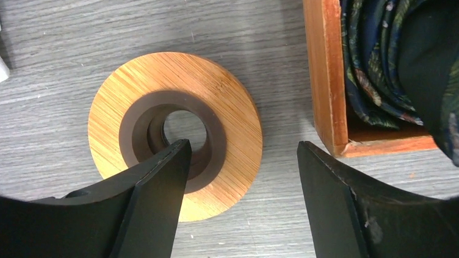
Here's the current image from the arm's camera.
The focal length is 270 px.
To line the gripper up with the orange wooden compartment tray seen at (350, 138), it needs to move 1.9 in to the right.
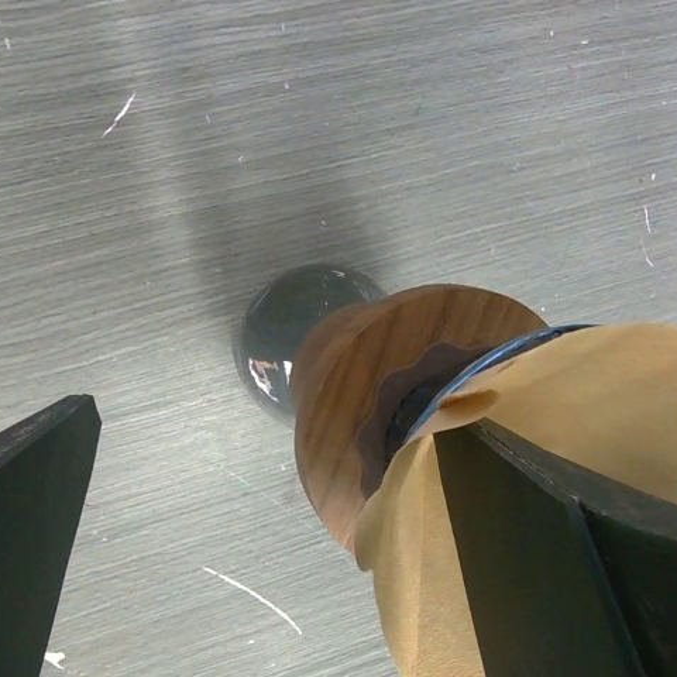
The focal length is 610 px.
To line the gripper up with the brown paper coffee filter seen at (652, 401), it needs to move 3.6 in to the right.
